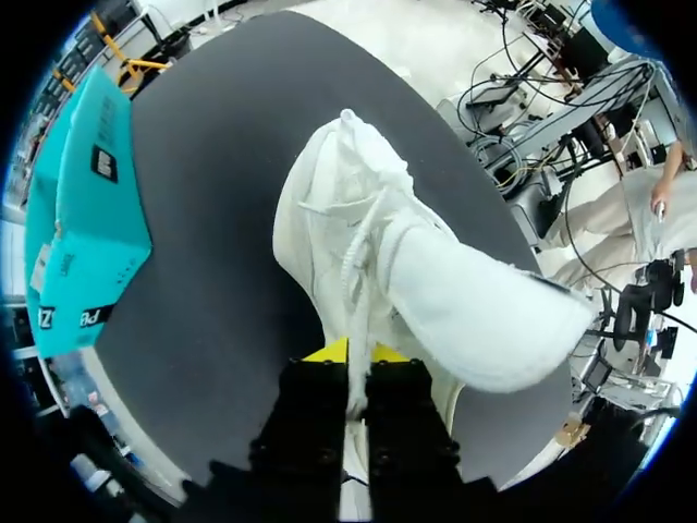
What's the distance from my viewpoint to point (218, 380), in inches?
8.1 in.
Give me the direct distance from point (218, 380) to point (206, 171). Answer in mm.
251 mm.
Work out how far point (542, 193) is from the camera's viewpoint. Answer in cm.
75.5 cm.
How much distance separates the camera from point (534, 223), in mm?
741 mm.
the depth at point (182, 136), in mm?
223 mm.
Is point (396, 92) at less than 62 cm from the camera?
Yep.
